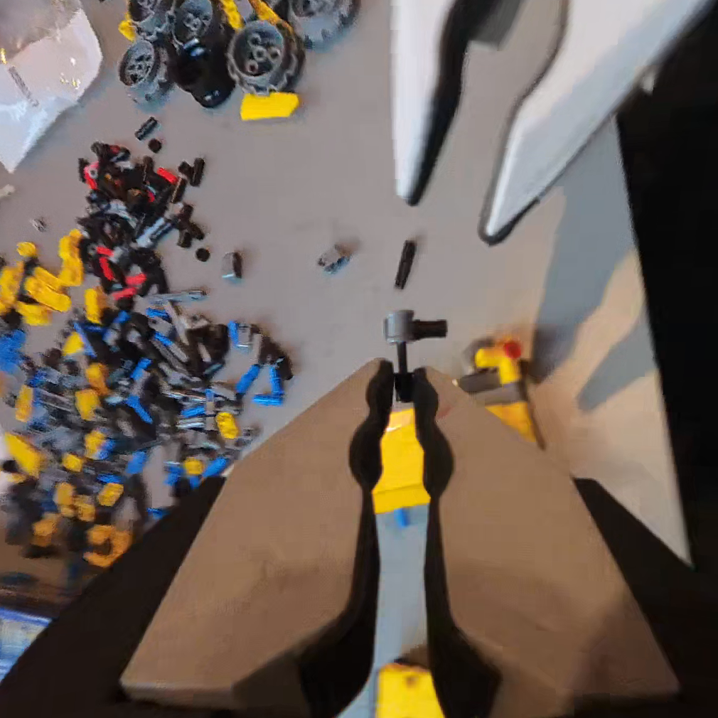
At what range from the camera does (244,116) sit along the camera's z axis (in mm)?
350

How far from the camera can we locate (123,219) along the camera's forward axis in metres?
0.381

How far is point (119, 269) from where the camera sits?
379 millimetres

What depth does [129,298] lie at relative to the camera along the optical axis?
369mm

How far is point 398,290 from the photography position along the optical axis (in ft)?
0.933

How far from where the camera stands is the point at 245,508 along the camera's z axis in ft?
0.290

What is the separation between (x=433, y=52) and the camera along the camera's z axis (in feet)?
0.448
